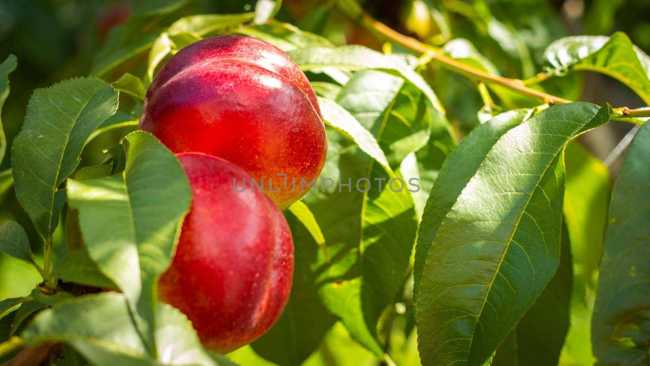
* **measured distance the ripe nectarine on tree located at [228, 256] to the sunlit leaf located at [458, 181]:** 105 mm
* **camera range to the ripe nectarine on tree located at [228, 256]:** 248 mm
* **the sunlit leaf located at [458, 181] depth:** 312 mm
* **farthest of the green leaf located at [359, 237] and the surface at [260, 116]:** The green leaf located at [359, 237]
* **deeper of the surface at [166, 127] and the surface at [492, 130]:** The surface at [492, 130]
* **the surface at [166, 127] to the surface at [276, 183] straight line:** 43 mm
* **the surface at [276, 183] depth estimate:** 286 mm
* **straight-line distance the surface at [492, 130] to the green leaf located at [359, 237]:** 73 mm
